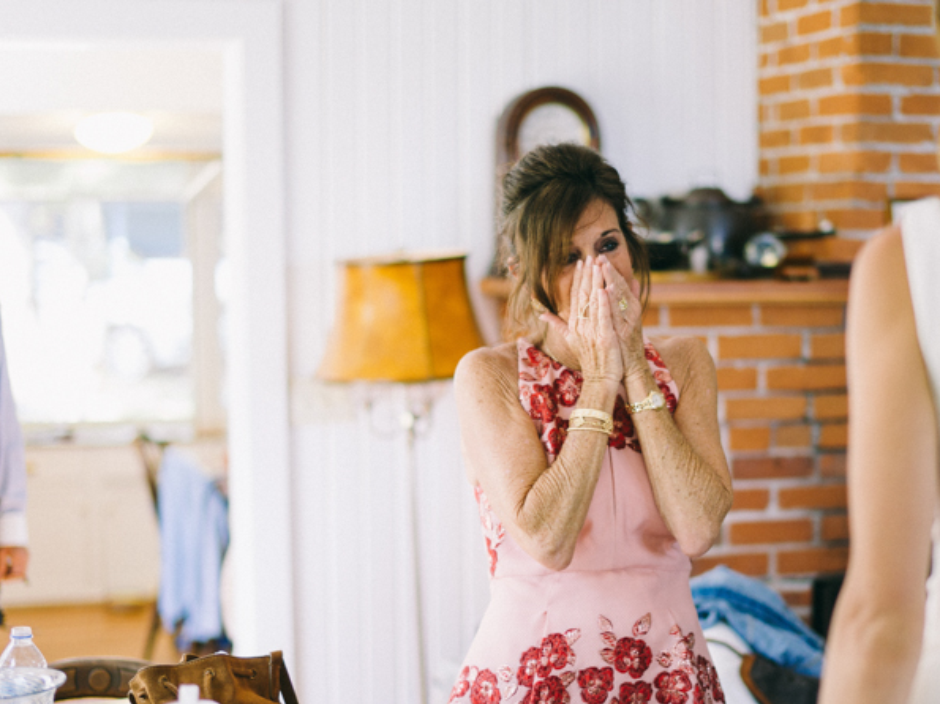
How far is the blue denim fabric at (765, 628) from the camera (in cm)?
258.2
